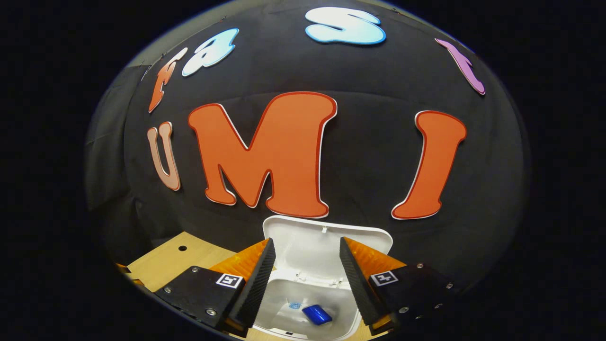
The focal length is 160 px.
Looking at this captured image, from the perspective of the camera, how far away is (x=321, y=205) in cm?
31.2

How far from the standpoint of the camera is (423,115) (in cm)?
20.5

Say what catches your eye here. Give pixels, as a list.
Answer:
- white plastic bin (307, 303)

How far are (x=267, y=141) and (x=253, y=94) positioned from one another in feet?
0.382

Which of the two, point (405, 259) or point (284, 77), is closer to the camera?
point (284, 77)

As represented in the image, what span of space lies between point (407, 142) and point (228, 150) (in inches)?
14.54

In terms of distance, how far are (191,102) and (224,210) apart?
1.196ft

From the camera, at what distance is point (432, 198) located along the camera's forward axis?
26.2 centimetres

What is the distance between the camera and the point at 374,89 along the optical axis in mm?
214

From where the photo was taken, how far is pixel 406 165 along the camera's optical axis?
0.252 metres

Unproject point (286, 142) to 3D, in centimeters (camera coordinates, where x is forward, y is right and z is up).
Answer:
(27.1, -3.2, 6.7)

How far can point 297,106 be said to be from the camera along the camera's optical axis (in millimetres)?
246

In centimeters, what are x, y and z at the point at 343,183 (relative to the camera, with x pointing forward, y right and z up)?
(29.1, 7.8, -2.1)

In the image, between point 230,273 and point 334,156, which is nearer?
point 230,273

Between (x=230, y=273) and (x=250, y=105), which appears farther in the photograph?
(x=250, y=105)

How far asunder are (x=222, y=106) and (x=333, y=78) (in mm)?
236

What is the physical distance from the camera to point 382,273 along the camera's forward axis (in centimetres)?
6.4

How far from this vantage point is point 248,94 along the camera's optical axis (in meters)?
0.251
